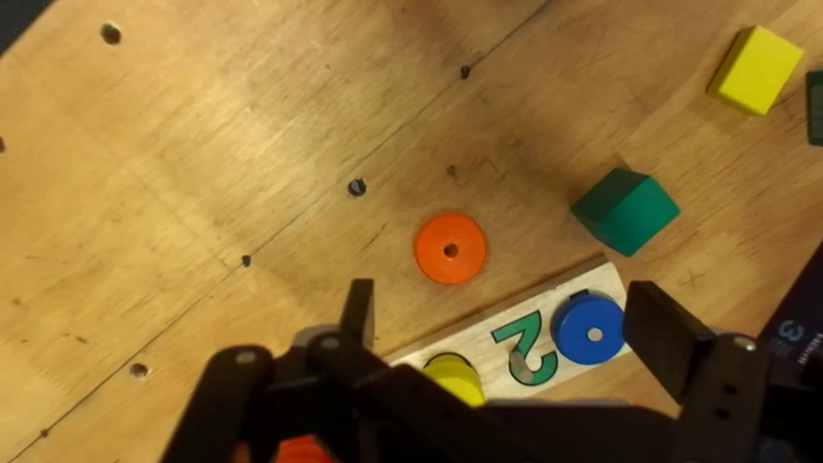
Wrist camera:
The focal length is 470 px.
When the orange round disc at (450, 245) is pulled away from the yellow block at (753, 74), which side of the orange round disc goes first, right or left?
left
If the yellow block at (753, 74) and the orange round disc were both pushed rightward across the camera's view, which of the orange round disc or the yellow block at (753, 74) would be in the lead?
the yellow block
